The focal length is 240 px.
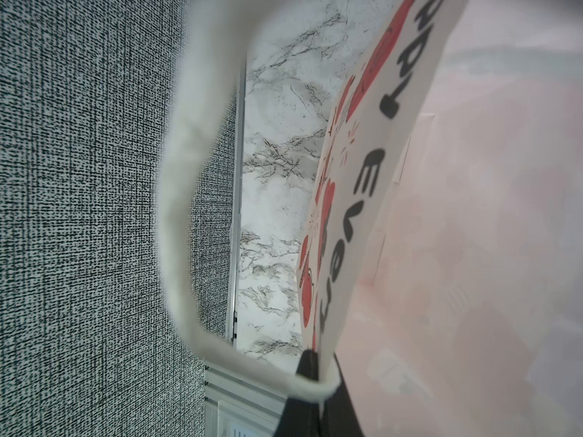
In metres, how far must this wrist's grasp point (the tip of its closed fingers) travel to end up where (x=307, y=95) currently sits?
0.342

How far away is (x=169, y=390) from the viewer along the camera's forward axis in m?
0.433

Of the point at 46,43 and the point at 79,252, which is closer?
the point at 46,43

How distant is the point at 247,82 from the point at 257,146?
0.097m

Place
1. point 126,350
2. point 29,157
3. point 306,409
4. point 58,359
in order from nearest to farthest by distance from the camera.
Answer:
point 306,409 → point 29,157 → point 58,359 → point 126,350

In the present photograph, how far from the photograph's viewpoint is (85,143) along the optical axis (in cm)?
29.9

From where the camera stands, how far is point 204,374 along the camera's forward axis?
46.4 cm

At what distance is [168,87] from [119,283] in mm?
265

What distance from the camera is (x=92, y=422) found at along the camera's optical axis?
33.7 centimetres

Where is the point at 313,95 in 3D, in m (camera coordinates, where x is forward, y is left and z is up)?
(0.352, -0.033, 0.165)

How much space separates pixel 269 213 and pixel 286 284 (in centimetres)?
10.7

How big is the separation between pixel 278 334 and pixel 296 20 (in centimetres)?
44.6

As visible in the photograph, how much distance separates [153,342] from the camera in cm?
39.5

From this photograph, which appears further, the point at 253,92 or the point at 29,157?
the point at 253,92

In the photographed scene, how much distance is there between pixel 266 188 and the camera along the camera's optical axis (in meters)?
0.394

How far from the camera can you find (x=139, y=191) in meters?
0.353

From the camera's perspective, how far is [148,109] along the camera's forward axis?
35.4 centimetres

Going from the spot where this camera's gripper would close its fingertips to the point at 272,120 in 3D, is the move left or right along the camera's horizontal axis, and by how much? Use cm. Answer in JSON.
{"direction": "left", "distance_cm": 3.6}

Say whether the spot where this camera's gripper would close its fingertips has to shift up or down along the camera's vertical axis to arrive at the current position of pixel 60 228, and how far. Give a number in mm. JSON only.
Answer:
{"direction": "up", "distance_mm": 41}

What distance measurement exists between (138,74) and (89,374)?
36.5 centimetres

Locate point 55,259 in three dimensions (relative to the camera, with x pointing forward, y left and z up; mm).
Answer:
(289, 254, -42)

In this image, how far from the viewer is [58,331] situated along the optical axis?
0.299m

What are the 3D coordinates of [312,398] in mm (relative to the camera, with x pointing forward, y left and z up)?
(67, -6, -47)

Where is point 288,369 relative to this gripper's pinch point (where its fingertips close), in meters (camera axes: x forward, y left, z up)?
(0.290, 0.012, -0.172)

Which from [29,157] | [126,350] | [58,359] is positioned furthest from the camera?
[126,350]

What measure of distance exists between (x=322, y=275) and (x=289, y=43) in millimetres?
377

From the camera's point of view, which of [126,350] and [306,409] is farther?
[126,350]
